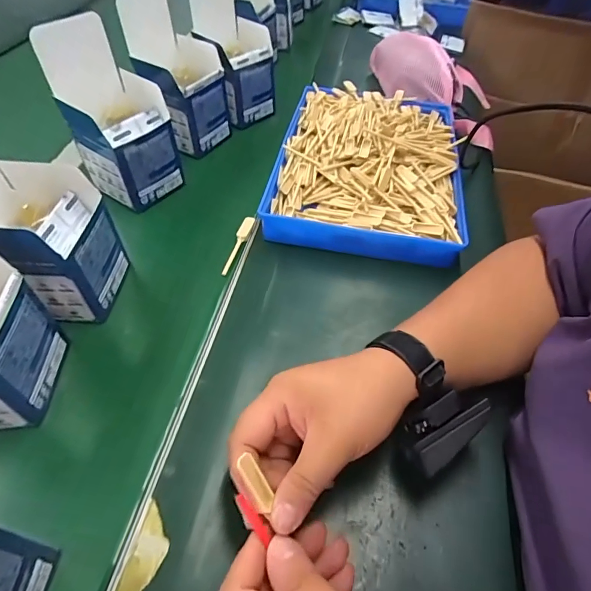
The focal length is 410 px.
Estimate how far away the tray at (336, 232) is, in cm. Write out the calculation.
Opposite edges: (257, 208), (465, 208)
Real size ≈ 27.9 cm
Size in the image = 465 - 257 = 208 px
Distance from the camera = focal length · real size / size in the image = 410 · 27.9 / 208 = 55.0 cm
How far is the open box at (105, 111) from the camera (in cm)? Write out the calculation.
Opposite edges: (70, 16), (155, 203)
Real size ≈ 23.4 cm
Size in the image = √((155 - 70)² + (203 - 16)²) = 205 px
Distance from the camera = focal length · real size / size in the image = 410 · 23.4 / 205 = 46.8 cm
